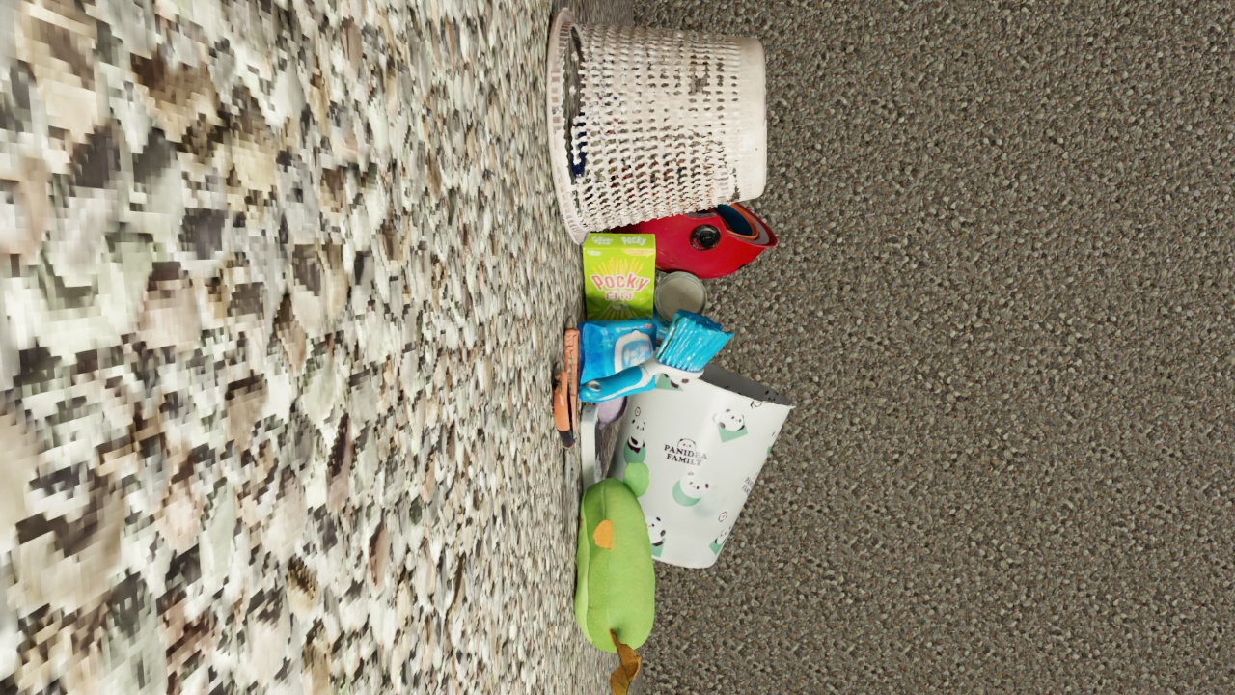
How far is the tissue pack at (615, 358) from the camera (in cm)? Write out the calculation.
Edge pixels: (618, 320), (618, 398)
Actual size across the line of sight ≈ 9.2 cm
Size in the image = 398 - 320 = 78 px
Focal length ≈ 890 px
Distance = focal length * actual size / size in the image = 890 * 9.2 / 78 = 105.0 cm
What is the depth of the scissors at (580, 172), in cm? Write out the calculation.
Edge pixels: (576, 114), (582, 243)
Actual size across the line of sight ≈ 14.9 cm
Size in the image = sqrt((582 - 576)^2 + (243 - 114)^2) = 129 px
Distance = focal length * actual size / size in the image = 890 * 14.9 / 129 = 102.8 cm
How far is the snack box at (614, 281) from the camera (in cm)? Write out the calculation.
Edge pixels: (617, 233), (617, 320)
Actual size across the line of sight ≈ 10.6 cm
Size in the image = 320 - 233 = 87 px
Distance = focal length * actual size / size in the image = 890 * 10.6 / 87 = 108.4 cm
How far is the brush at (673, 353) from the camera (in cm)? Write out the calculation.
Edge pixels: (594, 403), (707, 317)
Actual size across the line of sight ≈ 16.0 cm
Size in the image = sqrt((707 - 594)^2 + (403 - 317)^2) = 142 px
Distance = focal length * actual size / size in the image = 890 * 16.0 / 142 = 100.3 cm
